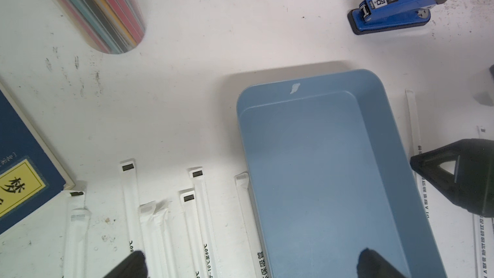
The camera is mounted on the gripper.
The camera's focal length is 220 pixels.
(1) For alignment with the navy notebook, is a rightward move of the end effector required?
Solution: No
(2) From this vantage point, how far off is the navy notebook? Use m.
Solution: 0.192 meters, roughly.
